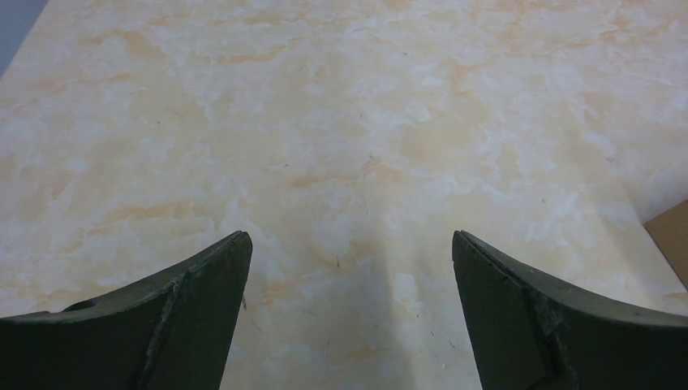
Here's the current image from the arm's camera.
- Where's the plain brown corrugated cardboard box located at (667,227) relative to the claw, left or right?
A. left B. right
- B
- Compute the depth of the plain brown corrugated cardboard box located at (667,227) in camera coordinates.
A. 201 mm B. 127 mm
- A
